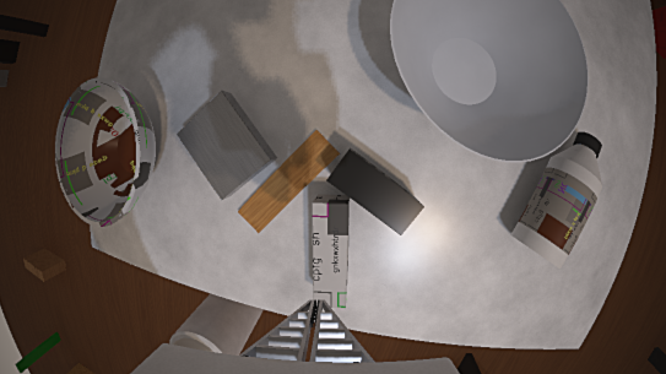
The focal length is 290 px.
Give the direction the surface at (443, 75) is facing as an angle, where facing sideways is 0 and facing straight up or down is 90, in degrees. About 90 degrees
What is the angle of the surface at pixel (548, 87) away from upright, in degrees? About 30 degrees
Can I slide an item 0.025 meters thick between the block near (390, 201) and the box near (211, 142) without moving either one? Yes
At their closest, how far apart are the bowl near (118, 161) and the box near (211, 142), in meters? About 0.023 meters
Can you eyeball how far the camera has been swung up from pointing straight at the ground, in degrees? About 10 degrees
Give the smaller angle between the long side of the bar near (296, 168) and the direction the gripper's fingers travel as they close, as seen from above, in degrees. About 45 degrees
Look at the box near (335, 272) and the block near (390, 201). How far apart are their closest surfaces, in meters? About 0.005 meters
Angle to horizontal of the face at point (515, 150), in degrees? About 67 degrees
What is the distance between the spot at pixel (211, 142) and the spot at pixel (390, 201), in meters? About 0.165 meters
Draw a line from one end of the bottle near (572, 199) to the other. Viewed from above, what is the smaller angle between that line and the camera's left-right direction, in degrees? About 64 degrees
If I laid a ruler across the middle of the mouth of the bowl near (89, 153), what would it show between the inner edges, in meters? About 0.135 meters
